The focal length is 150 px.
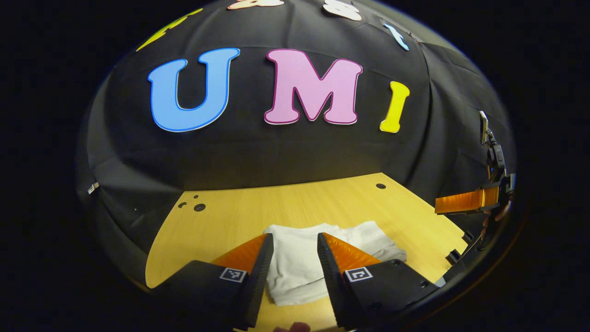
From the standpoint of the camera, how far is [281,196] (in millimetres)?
595

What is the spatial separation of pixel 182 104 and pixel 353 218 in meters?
0.706

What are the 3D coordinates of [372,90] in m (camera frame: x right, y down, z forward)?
(0.318, -0.364, 0.460)

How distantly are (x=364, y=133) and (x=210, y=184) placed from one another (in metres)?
0.715

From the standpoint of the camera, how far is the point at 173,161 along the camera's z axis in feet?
1.459

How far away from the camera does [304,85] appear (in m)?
0.393

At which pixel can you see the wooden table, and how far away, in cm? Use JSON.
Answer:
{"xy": [221, 222], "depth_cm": 42.9}

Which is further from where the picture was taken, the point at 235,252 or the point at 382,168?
the point at 382,168

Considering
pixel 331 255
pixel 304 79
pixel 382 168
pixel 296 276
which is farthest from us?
pixel 382 168

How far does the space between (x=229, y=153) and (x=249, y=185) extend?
0.188 m

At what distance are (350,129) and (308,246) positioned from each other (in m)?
0.504

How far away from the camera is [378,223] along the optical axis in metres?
0.420

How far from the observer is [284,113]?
443 millimetres

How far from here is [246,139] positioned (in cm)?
47.7

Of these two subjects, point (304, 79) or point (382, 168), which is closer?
point (304, 79)

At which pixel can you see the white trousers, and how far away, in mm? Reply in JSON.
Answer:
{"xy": [304, 263], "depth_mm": 285}

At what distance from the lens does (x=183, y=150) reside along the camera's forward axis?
0.431 meters

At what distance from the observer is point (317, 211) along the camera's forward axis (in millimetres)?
507

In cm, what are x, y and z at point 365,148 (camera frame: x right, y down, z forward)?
(33.6, -10.7, 63.4)
